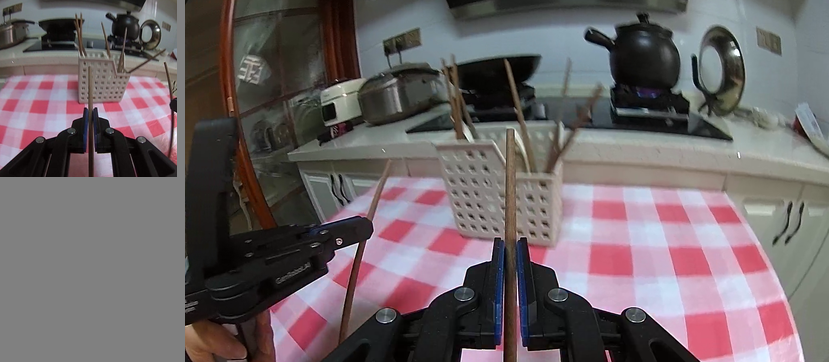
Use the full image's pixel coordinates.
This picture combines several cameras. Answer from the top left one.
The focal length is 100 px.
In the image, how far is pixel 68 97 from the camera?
1.094ft

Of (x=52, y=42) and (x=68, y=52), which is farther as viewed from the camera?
(x=52, y=42)

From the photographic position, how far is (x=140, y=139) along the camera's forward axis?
64mm

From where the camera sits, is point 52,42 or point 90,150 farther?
point 52,42

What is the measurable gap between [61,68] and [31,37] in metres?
0.650

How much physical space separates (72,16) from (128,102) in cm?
86.7

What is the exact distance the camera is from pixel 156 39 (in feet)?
2.148

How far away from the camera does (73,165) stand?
16.0 cm

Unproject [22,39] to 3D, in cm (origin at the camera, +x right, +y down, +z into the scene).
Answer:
(-53.4, -38.5, 62.6)

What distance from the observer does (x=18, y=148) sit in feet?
0.541

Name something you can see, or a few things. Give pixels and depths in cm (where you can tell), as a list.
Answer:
- white perforated utensil basket (103, 83): 27.9 cm
- brown chopstick (90, 86)
- steel pressure pot (8, 35)
- black wok (59, 24): 47.4 cm

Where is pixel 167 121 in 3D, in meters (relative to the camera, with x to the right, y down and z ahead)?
(0.267, 0.116, 0.257)

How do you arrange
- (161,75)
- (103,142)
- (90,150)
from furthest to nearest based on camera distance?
(161,75) → (90,150) → (103,142)

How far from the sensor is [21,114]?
24.8 centimetres

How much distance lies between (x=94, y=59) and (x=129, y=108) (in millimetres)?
195

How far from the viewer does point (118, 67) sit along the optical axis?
31.4 cm

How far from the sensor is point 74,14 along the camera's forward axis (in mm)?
745

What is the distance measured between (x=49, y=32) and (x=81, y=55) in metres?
0.425
